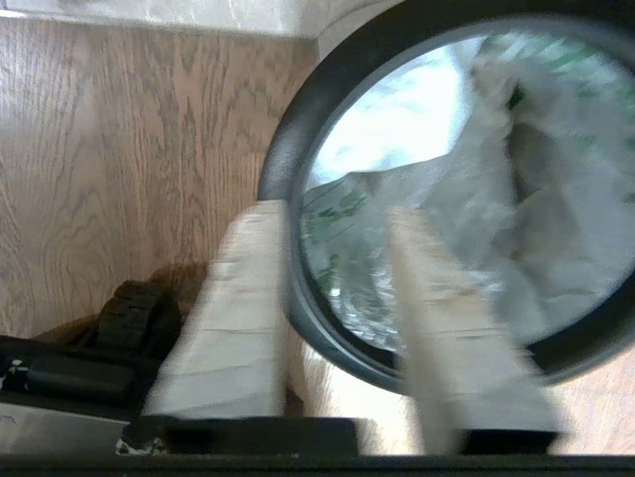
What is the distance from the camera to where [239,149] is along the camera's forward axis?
1.682ft

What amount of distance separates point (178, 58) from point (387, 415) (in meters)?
0.593

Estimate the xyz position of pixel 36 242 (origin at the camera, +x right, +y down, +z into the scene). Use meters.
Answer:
(-0.390, 0.006, 0.570)

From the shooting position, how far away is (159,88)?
0.487 m

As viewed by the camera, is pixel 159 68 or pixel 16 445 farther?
pixel 159 68

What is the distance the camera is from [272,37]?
1.517 feet

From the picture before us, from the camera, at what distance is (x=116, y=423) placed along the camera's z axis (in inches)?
14.02

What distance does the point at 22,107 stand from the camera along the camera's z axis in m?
0.498

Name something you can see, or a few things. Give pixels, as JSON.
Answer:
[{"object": "crumpled white bag", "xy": [469, 198]}]

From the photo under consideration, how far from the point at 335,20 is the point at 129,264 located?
0.409m

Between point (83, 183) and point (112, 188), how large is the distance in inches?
1.54

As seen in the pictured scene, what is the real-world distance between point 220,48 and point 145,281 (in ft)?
1.077

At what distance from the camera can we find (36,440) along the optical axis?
36.6 centimetres

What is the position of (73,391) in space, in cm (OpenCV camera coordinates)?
(-22.6, 14.1, 38.0)

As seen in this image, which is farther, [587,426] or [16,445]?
[587,426]

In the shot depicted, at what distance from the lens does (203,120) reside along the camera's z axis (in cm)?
50.0

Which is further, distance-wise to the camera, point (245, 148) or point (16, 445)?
point (245, 148)

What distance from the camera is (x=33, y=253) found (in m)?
0.577
